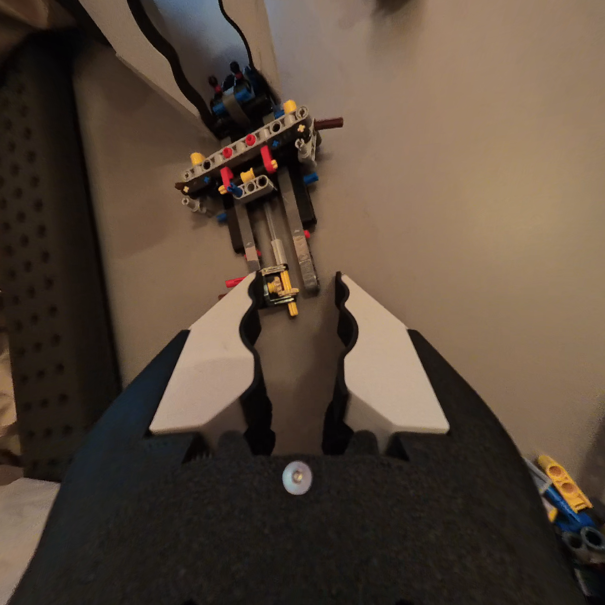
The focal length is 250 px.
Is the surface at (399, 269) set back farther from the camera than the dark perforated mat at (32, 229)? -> No
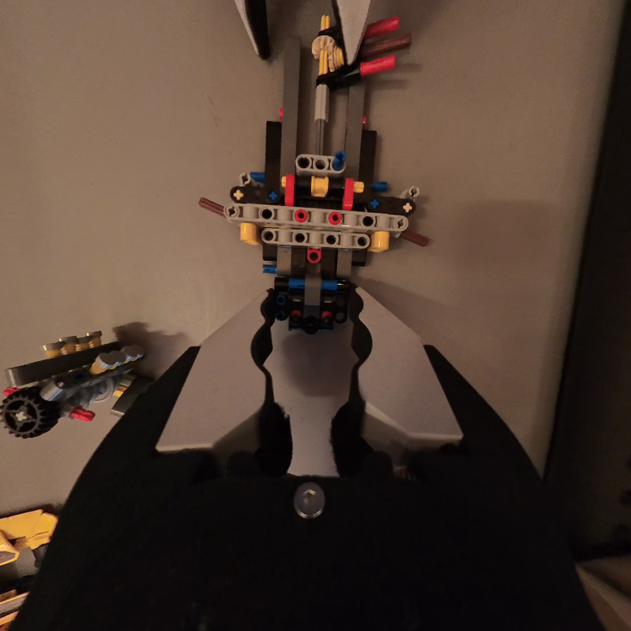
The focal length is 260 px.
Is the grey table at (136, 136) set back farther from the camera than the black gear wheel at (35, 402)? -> Yes
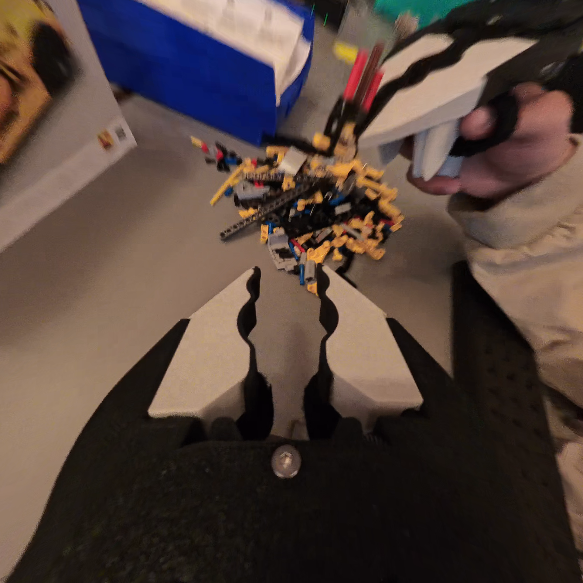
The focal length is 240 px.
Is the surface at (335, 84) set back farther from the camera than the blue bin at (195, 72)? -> Yes
